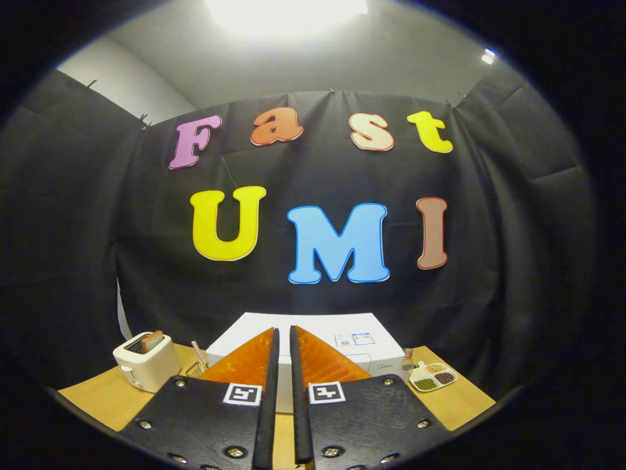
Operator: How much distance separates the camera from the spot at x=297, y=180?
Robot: 73.2 cm
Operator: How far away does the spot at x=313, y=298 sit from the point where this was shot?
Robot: 67.9 cm
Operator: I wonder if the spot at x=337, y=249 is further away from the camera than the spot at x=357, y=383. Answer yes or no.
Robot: Yes
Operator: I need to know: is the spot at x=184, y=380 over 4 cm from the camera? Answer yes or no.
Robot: Yes
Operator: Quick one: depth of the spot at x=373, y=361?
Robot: 31.9 cm
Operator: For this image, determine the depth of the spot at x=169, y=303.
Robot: 67.3 cm
